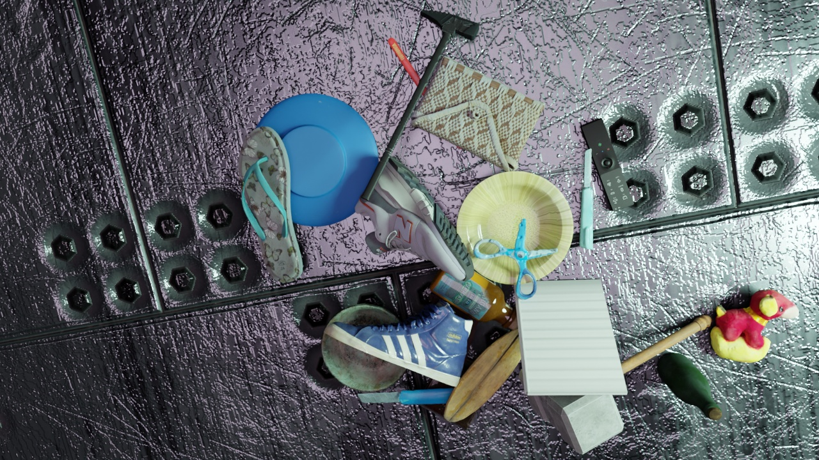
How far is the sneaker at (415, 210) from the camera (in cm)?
94.5
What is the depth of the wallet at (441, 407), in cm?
102.3
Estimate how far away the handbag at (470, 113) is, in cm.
92.1
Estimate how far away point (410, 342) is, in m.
0.90
